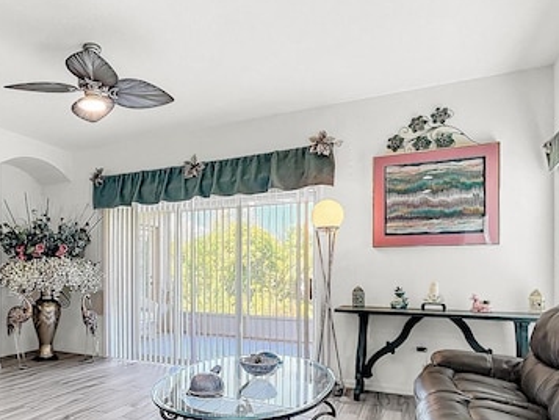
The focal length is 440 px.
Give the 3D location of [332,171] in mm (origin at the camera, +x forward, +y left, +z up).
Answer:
(4367, -471, 338)

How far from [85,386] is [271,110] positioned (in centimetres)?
330

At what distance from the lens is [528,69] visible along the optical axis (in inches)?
159

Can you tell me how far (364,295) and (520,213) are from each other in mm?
1399

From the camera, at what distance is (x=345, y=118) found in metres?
4.47

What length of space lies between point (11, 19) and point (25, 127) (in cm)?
228

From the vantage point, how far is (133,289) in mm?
5138

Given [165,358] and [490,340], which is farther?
[165,358]

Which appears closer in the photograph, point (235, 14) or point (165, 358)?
point (235, 14)

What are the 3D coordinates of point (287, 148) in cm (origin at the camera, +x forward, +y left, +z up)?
(463, -4, 60)

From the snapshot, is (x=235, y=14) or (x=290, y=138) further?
(x=290, y=138)

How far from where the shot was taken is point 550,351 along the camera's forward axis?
239 cm

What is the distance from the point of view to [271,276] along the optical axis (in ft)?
15.0

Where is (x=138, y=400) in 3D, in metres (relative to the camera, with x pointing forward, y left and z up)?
(3.44, 1.22, -1.64)

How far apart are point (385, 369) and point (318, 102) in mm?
2596

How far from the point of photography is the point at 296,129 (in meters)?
4.63

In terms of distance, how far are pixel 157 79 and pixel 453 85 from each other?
254 cm

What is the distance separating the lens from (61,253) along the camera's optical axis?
490cm

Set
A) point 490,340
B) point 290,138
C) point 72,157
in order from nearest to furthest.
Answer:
1. point 490,340
2. point 290,138
3. point 72,157

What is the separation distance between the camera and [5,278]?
4.51m

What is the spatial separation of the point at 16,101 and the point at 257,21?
2.51 meters

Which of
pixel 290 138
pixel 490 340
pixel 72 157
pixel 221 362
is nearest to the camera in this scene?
pixel 221 362

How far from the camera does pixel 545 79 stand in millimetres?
3998
